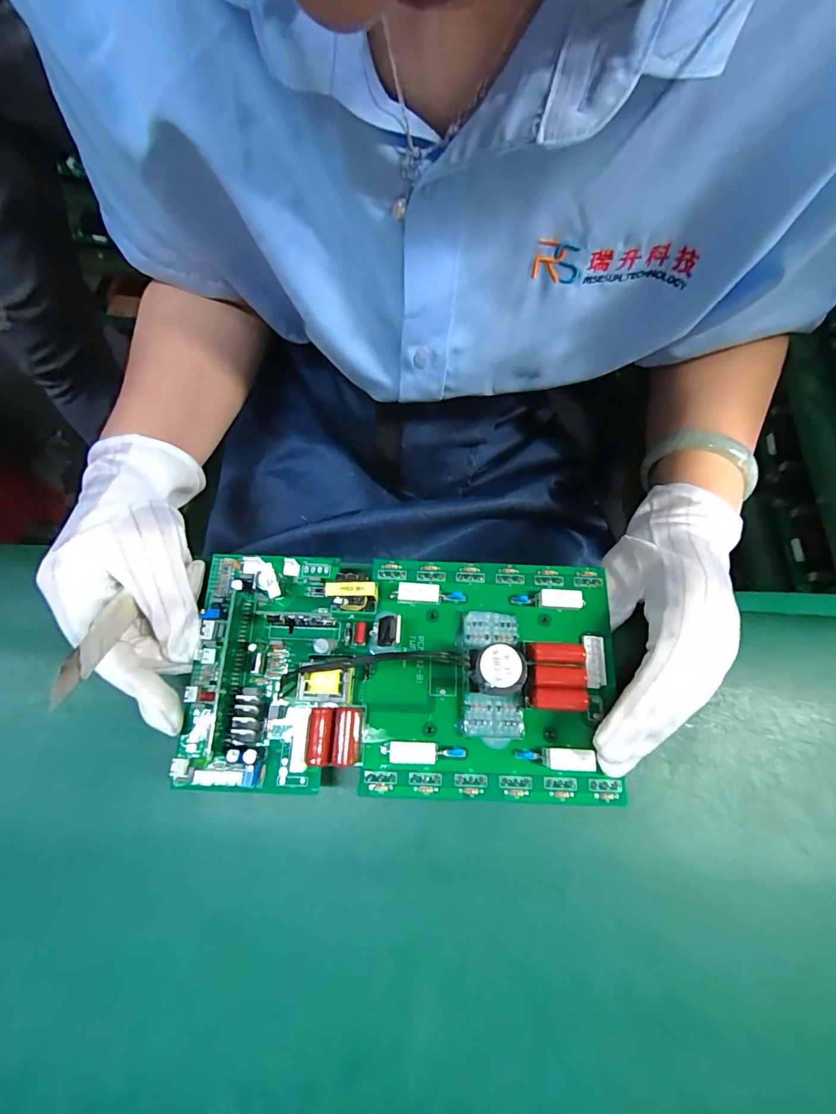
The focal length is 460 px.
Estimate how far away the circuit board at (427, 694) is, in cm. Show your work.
Edge pixels: (188, 677), (612, 694)
Physical size across the line of sight ≈ 22.0 cm
Apparent size = sqrt((612 - 188)^2 + (694 - 677)^2) = 424 px
Depth = focal length * physical size / apparent size = 460 * 22.0 / 424 = 23.9 cm
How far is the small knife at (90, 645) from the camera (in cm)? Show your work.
Edge pixels: (133, 598), (49, 701)
Physical size across the line of sight ≈ 5.9 cm
Apparent size = sqrt((133 - 49)^2 + (701 - 598)^2) = 133 px
Depth = focal length * physical size / apparent size = 460 * 5.9 / 133 = 20.4 cm
